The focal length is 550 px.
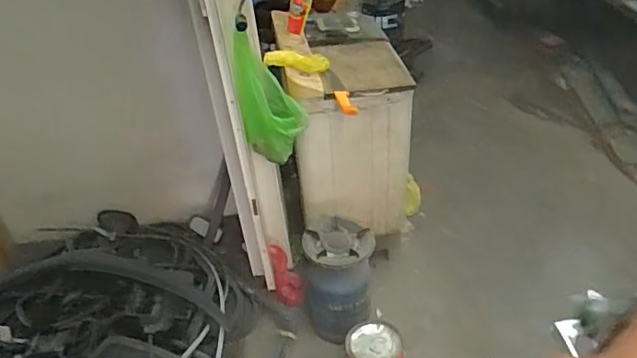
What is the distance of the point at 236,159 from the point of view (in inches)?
66.62

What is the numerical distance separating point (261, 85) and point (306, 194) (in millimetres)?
468

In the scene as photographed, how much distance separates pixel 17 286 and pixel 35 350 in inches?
10.96

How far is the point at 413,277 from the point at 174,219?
991 mm

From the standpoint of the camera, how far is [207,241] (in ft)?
7.279

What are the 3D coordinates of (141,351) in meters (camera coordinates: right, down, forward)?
(-0.512, 0.498, 1.585)

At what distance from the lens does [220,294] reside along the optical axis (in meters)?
1.847

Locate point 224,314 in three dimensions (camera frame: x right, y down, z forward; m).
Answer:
(-0.308, 0.441, 1.785)

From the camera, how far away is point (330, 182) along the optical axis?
5.677 ft

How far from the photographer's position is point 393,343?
4.991 ft

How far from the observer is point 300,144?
171.8 centimetres

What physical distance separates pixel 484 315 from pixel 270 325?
2.461ft

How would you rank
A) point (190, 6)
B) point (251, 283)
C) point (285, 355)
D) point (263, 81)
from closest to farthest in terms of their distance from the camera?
point (190, 6), point (263, 81), point (285, 355), point (251, 283)

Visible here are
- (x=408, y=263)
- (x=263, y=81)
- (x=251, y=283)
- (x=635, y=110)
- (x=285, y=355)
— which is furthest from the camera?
(x=635, y=110)

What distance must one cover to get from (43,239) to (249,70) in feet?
4.315

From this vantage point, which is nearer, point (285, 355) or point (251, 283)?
point (285, 355)

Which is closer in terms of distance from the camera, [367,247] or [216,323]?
[367,247]

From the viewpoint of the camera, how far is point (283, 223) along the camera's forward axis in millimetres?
1890

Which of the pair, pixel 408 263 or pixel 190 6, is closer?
pixel 190 6

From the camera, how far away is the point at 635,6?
2.350m

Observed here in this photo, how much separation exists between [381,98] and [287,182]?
72.9cm

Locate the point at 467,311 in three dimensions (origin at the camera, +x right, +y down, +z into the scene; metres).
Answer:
(0.528, 0.470, 1.938)

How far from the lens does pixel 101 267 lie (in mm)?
1853
